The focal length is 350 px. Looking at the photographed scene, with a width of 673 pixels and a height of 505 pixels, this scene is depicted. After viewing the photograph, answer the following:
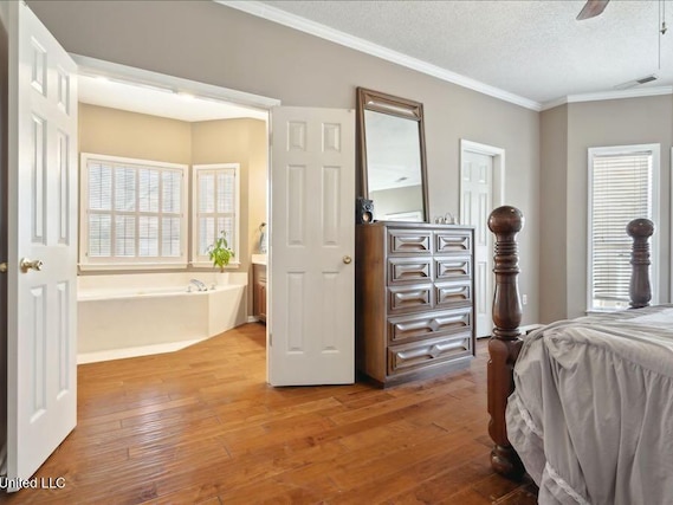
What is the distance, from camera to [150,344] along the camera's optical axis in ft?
12.3

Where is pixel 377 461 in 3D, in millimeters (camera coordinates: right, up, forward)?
(197, -994, 1659)

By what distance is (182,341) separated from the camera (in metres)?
3.92

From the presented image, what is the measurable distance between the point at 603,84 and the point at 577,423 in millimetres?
4238

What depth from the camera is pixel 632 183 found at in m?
3.98

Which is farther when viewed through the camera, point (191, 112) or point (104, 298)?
point (191, 112)

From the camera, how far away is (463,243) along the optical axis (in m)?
2.97

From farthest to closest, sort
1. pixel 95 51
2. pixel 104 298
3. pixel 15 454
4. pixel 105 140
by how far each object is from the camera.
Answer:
pixel 105 140
pixel 104 298
pixel 95 51
pixel 15 454

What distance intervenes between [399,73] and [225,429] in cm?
325

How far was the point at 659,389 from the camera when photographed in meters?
0.95

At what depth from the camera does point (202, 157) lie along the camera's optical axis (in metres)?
5.13

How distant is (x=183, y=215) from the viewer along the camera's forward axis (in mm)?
5090

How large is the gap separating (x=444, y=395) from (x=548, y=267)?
9.24 feet

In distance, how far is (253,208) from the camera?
5.12m

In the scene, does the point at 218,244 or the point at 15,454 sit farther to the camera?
the point at 218,244

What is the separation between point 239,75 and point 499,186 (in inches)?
122

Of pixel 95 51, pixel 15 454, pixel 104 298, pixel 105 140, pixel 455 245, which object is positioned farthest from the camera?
pixel 105 140

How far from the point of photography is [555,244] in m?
4.28

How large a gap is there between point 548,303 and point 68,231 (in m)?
4.82

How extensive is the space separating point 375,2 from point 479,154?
2.14 metres

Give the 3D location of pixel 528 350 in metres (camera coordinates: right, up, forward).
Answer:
(0.72, -0.37, 1.31)

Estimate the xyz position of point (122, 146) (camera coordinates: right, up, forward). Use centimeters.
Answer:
(-286, 142, 472)
